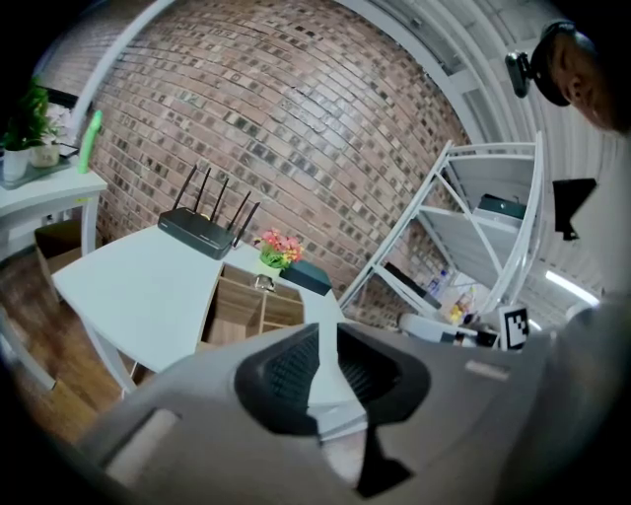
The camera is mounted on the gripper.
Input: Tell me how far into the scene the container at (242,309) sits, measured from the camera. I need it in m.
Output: Approximately 0.270m
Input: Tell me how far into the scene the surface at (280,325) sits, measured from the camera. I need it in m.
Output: Approximately 0.256m
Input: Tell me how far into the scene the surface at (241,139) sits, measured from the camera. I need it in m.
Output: Approximately 0.499m
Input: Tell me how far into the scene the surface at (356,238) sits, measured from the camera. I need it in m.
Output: Approximately 0.779m
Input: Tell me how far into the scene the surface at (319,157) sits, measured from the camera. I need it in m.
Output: Approximately 0.601m
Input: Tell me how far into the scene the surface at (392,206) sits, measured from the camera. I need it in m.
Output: Approximately 0.761m
